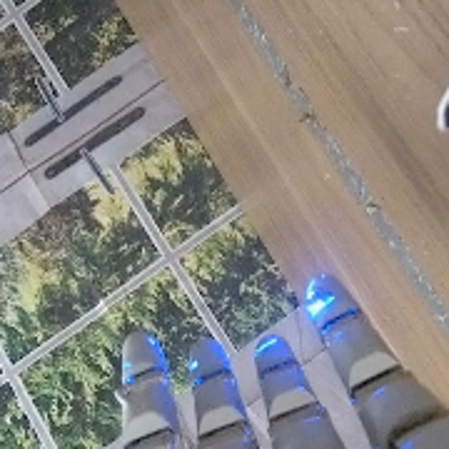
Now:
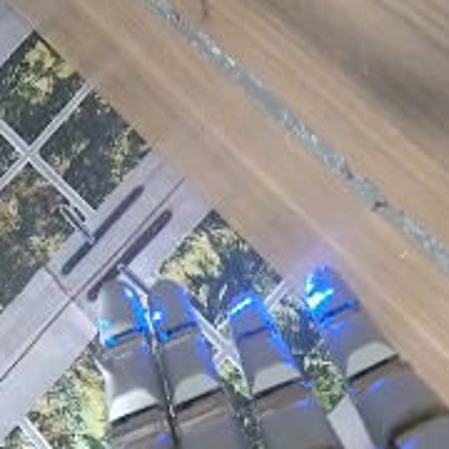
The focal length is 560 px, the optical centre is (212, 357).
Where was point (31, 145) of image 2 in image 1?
[18, 7]
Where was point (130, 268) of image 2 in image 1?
[93, 155]
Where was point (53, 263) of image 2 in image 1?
[18, 131]
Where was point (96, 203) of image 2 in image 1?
[71, 82]
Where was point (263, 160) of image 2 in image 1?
[224, 62]
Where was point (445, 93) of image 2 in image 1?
out of view
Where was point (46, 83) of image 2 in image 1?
out of view
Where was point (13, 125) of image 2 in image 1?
out of view
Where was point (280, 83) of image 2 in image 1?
out of view
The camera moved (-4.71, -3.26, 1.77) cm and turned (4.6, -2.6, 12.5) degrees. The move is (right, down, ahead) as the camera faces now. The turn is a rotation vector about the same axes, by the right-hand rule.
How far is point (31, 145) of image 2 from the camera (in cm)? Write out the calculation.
Same point in image 1: (18, 7)
Lens distortion: small, but non-square pixels can throw off triangulation
Estimated depth ~ 65.4 cm
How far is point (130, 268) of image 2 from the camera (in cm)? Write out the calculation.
Same point in image 1: (93, 155)
Lens distortion: small, but non-square pixels can throw off triangulation
Estimated depth ~ 59.8 cm
